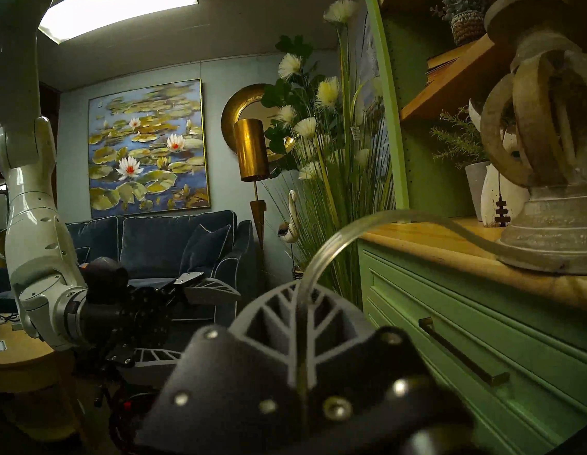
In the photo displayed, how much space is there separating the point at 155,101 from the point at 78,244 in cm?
141.5

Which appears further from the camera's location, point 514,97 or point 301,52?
point 301,52

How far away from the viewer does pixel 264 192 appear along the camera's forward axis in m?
2.30

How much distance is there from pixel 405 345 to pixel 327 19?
126.1cm

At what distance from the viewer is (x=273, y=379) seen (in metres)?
0.07

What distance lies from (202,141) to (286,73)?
1275mm

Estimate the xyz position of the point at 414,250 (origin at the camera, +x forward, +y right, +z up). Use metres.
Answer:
(0.338, 0.167, -0.033)

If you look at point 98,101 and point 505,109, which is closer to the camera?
point 505,109

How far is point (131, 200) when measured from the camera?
86.16 inches

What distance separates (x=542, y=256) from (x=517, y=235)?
3.4 cm

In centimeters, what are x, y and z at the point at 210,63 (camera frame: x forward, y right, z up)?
(221.0, -79.7, 155.5)

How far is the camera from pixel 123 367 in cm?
19.2

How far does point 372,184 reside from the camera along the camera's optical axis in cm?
118.0

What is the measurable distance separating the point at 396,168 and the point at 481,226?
0.32 m

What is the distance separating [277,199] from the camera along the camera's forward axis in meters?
2.31

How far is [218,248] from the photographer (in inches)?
63.38

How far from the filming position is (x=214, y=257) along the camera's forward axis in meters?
1.59

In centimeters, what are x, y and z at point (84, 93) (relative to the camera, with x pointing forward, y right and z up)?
(212.5, -213.0, 133.2)

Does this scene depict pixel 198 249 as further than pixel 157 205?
No

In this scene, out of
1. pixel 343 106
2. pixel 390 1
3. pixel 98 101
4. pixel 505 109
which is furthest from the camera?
pixel 98 101

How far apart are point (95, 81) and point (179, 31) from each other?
1.11 metres

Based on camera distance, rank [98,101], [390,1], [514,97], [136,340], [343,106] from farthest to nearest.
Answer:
[98,101] → [343,106] → [390,1] → [136,340] → [514,97]

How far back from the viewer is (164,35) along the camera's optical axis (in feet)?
5.93
